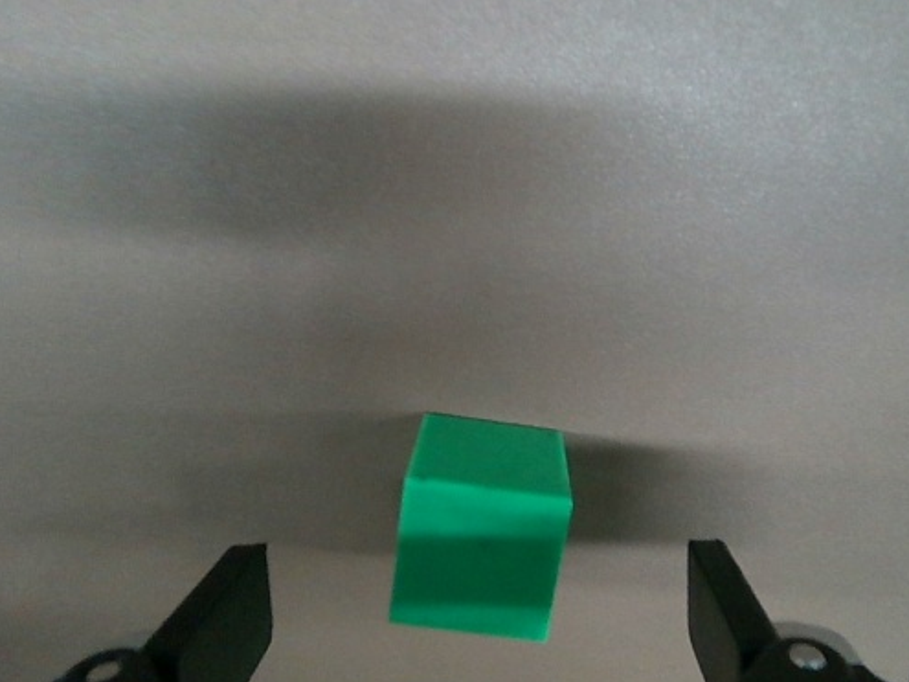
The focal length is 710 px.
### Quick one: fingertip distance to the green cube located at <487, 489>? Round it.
3 centimetres.

